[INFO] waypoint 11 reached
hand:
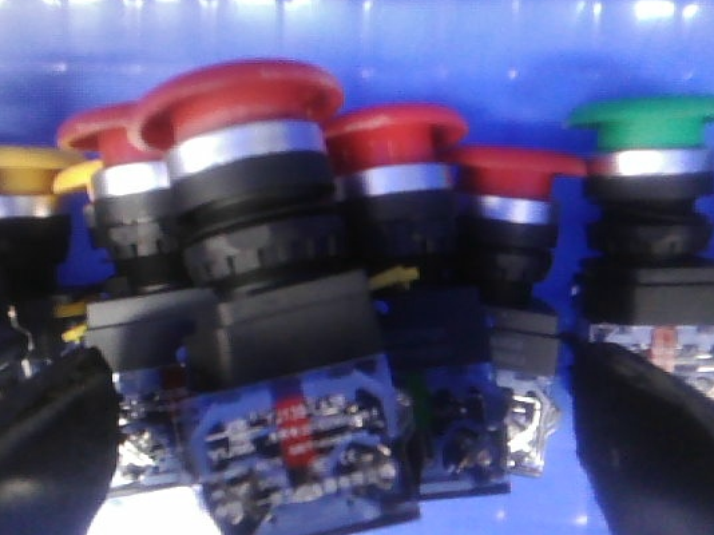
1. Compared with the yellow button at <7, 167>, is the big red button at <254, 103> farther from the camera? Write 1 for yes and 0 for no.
0
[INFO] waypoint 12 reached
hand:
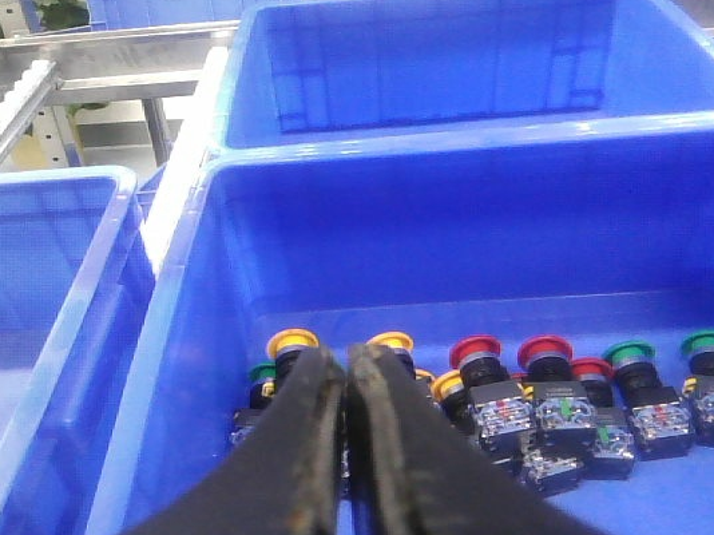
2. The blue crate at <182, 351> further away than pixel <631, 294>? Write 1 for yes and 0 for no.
0
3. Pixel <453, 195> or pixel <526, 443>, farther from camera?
Pixel <453, 195> sits farther back.
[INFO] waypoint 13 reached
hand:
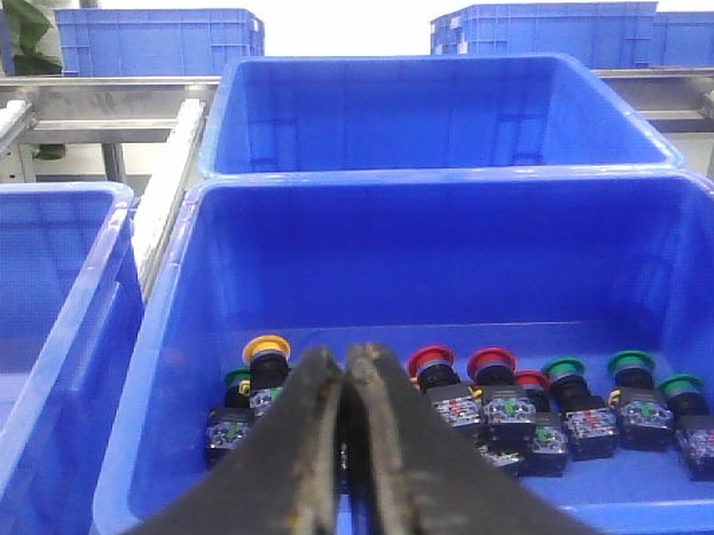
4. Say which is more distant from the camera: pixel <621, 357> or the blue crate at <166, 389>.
pixel <621, 357>
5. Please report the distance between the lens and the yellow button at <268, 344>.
Somewhere near 52.3 cm.
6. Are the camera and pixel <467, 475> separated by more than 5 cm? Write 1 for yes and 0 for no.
1
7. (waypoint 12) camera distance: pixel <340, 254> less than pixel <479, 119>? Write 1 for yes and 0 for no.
1
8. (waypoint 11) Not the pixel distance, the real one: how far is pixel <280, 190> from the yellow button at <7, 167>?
It comes to 8.6 cm.
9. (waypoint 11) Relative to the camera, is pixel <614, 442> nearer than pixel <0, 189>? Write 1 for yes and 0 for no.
1
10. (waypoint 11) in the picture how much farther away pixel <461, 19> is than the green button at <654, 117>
Looks like 3.1 cm.
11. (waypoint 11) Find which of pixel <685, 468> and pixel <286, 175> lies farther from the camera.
Pixel <286, 175> is more distant.
